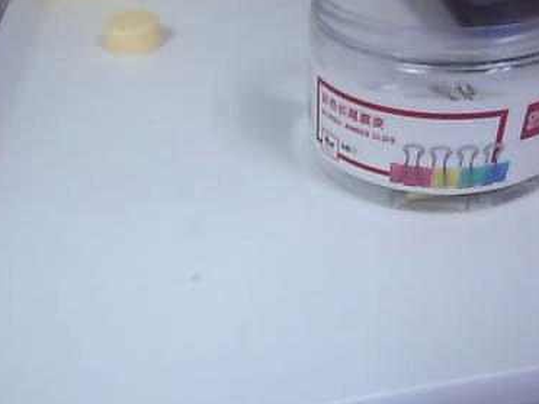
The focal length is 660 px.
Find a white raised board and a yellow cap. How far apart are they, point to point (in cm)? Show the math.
White raised board: pixel (166, 297), depth ≈ 22.8 cm
Yellow cap: pixel (132, 31), depth ≈ 37.1 cm
Offset in the image plane ≈ 14.6 cm
Depth offset = 37.1 - 22.8 = 14.3 cm
Distance = √(offset in the image plane² + depth offset²) = √(14.6² + 14.3²) = 20.4 cm
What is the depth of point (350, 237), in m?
0.24
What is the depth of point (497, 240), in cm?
23.1
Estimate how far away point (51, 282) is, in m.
0.24
